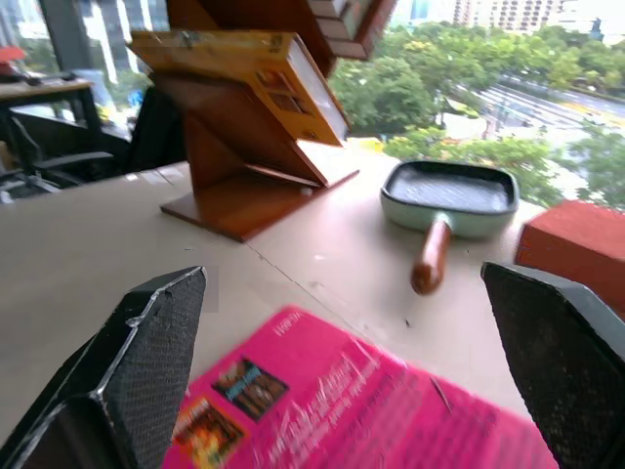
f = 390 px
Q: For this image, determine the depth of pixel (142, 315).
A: 3 in
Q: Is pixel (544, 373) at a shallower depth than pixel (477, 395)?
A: Yes
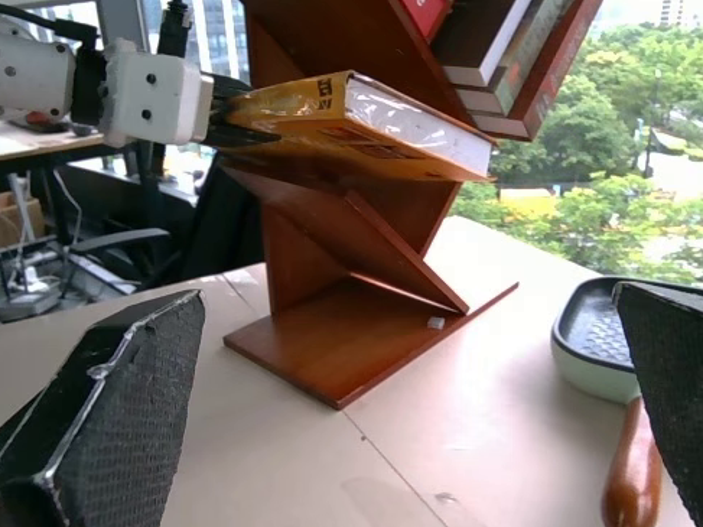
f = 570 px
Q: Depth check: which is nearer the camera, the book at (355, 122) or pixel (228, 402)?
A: The book at (355, 122)
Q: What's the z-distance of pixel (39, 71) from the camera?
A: 13 in
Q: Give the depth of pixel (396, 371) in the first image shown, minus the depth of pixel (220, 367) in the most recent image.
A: -10 in
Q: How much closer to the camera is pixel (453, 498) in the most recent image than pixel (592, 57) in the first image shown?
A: 19 in
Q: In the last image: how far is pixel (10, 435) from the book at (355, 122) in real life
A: 10 in
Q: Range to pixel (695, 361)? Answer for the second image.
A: 3 in
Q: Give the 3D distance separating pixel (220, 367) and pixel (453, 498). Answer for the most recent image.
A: 10 in
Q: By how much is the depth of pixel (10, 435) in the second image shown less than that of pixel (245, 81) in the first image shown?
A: 13 in
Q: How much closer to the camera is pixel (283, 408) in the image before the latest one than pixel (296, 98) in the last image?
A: 4 in
